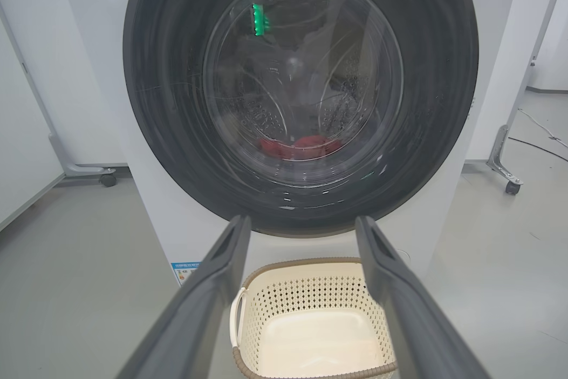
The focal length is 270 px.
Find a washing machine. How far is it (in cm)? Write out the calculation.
Position in the image: (287, 94)
Endpoints: (120, 136), (470, 136)
Apparent size = 470 - 120 = 350 px
Actual size ~ 53.7 cm
Depth = focal length * actual size / apparent size = 270 * 53.7 / 350 = 41.4 cm
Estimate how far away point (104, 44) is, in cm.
31.3
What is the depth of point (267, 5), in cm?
34.2
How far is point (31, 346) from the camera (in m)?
0.490
